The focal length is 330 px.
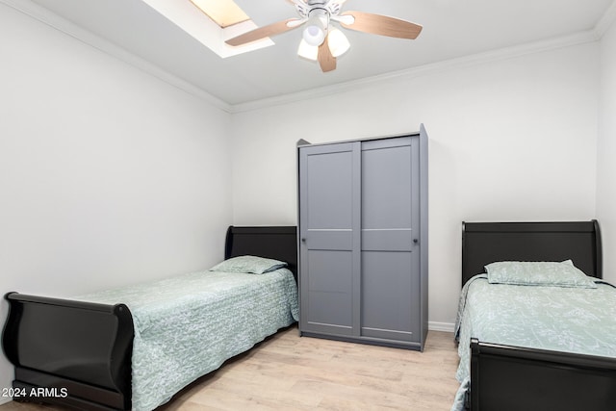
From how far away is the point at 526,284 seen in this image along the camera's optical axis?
2475 millimetres

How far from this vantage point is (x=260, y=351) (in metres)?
2.87

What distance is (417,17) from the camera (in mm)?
2480

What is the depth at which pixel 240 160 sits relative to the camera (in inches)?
166

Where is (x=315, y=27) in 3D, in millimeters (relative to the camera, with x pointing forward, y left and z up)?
(1957, -43, 1050)

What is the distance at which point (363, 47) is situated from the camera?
291cm

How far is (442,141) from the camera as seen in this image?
3.24 m

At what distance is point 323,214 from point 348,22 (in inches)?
65.7

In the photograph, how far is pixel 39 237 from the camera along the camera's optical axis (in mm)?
2215

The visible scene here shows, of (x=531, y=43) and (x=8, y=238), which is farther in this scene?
(x=531, y=43)

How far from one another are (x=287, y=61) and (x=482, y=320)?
264 centimetres

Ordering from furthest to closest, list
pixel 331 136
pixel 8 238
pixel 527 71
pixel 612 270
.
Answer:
pixel 331 136 → pixel 527 71 → pixel 612 270 → pixel 8 238

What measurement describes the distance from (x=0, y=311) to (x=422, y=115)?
11.9 ft

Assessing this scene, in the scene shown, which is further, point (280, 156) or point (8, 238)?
point (280, 156)

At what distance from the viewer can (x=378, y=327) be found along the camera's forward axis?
2.95 meters

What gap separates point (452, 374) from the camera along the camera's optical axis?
2352mm

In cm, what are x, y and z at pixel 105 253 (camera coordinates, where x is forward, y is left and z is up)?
(263, 161, -38)

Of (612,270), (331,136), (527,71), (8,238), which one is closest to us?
(8,238)

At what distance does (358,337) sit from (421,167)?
62.9 inches

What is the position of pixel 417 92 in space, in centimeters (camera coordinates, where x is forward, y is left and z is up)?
(335, -110, 114)

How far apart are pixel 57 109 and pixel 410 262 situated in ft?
9.67

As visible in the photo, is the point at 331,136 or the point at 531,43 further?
the point at 331,136

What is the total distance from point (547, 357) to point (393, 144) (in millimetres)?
2070
